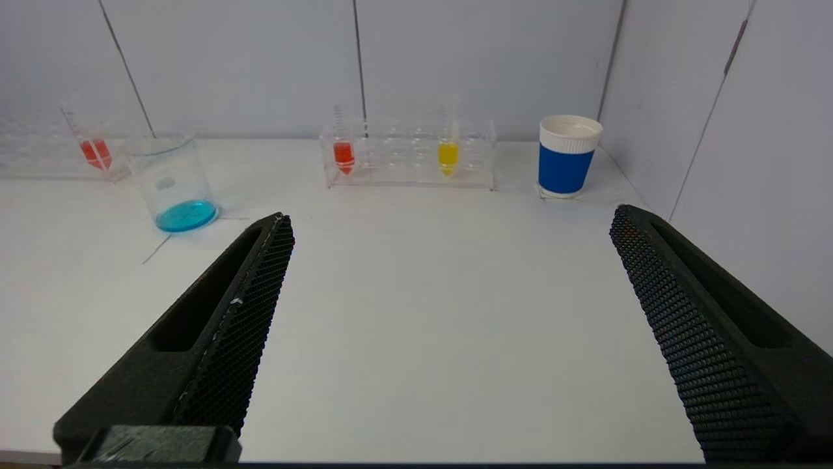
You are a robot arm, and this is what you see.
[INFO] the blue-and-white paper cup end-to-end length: 11.1 cm
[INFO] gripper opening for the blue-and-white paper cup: 6.3 cm
